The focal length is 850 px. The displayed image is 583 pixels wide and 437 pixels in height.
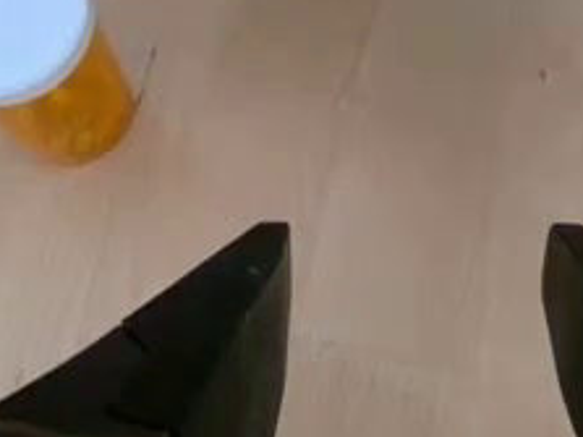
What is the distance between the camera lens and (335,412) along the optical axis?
0.254m

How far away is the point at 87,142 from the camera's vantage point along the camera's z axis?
259mm

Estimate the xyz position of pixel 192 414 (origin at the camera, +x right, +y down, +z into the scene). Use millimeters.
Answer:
(-7, 15, 66)

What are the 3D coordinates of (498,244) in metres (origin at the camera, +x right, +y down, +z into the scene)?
(0.063, 0.008, 0.257)

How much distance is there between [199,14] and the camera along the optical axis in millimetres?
282

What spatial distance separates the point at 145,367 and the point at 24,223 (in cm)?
21.0

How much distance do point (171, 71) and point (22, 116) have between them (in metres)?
0.066

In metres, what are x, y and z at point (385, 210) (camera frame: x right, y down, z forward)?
(0.029, -0.003, 0.262)

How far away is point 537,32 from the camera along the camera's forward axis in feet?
0.896

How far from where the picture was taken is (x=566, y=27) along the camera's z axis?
0.273 m

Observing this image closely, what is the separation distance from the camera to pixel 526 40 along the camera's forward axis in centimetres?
27.3

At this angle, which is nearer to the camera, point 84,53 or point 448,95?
point 84,53

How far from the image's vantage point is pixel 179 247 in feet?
0.868

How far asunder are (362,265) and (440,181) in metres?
0.036

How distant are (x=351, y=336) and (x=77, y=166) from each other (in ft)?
0.330

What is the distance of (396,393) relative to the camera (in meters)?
0.253

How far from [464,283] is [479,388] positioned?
0.100ft

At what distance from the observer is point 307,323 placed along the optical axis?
259 millimetres

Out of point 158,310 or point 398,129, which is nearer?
point 158,310

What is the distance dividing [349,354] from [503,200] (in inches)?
2.62

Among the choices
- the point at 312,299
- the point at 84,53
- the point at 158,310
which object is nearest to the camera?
the point at 158,310

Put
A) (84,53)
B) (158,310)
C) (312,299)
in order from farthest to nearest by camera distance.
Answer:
1. (312,299)
2. (84,53)
3. (158,310)
